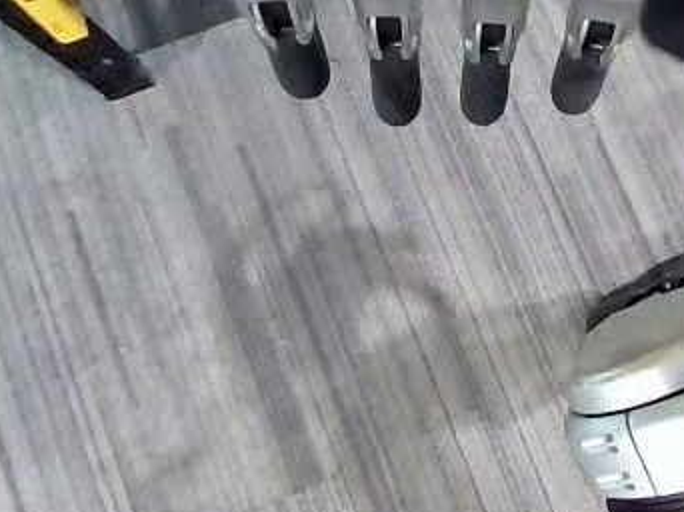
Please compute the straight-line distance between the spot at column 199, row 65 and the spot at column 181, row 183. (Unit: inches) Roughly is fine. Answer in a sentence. A straight line from the spot at column 199, row 65 to the spot at column 181, row 183 would be 5 inches long.
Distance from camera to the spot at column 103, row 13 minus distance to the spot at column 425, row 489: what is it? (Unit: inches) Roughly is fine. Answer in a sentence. The camera's distance to the spot at column 103, row 13 is greater than its distance to the spot at column 425, row 489 by 4 inches.
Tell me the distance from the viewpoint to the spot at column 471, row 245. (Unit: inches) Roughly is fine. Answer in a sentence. The spot at column 471, row 245 is at a depth of 23 inches.
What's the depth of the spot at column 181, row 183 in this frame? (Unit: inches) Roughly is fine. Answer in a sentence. The spot at column 181, row 183 appears at a camera distance of 25 inches.
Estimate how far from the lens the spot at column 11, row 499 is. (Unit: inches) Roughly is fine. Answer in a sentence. The camera is separated from the spot at column 11, row 499 by 25 inches.
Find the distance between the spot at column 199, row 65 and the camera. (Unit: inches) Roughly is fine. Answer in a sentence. The camera is separated from the spot at column 199, row 65 by 26 inches.
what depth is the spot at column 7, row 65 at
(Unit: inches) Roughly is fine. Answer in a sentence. From where the picture was taken, the spot at column 7, row 65 is about 27 inches away.
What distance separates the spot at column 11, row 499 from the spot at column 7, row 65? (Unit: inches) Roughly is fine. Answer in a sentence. Between the spot at column 11, row 499 and the spot at column 7, row 65, the distance is 17 inches.
